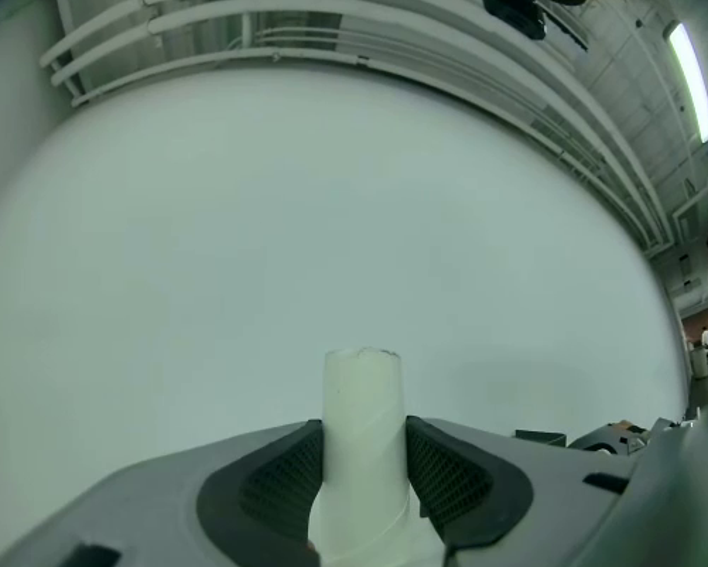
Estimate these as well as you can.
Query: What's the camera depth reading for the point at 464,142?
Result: 65.3 centimeters
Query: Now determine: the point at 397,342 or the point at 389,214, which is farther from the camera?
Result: the point at 389,214
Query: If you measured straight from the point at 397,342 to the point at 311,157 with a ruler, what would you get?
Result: 40.3 centimeters
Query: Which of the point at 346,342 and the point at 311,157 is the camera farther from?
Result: the point at 311,157
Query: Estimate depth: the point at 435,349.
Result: 26.9 centimeters
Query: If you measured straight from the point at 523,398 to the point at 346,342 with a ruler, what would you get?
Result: 30.3 centimeters
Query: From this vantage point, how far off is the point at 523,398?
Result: 25.9 centimeters
